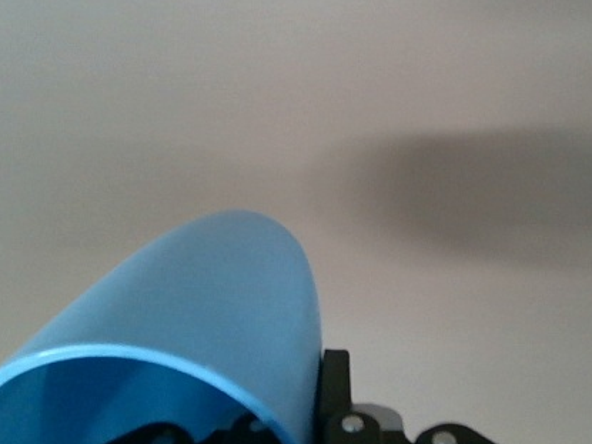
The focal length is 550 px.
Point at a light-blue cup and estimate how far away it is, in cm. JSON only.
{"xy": [197, 336], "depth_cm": 12.1}
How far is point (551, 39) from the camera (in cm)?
24.8
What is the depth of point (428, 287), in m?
0.33
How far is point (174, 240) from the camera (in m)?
0.17
